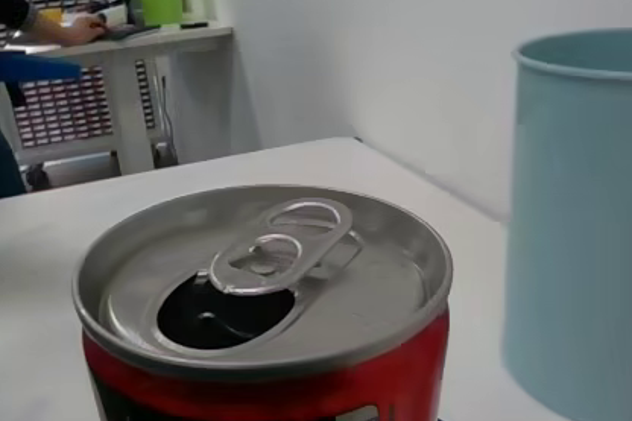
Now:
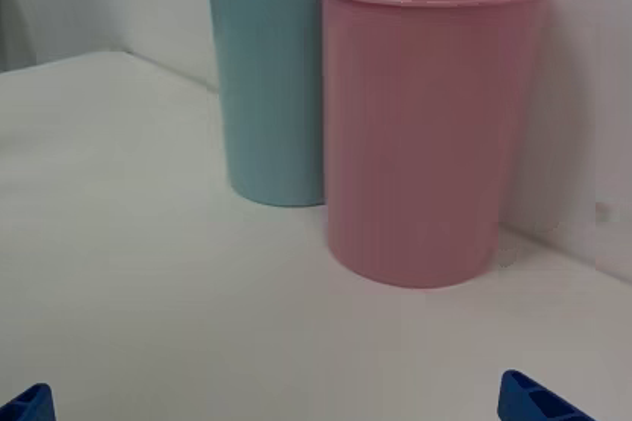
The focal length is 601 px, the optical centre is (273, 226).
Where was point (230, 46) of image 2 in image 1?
[545, 185]
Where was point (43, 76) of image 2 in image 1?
[264, 166]
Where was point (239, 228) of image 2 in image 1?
out of view
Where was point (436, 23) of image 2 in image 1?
out of view
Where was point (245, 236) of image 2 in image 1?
out of view
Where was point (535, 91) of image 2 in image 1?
out of view
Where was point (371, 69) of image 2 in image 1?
out of view
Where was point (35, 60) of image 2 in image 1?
[258, 135]
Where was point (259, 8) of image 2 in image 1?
[614, 136]
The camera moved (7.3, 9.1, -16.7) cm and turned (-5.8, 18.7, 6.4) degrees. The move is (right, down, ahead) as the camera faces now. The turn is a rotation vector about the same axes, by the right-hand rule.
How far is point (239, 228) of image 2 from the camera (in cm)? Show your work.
Same point in image 1: out of view, so can't triangulate
Depth ≈ 56.6 cm
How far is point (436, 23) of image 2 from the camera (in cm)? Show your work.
Same point in image 1: out of view, so can't triangulate
Depth ≈ 36.9 cm
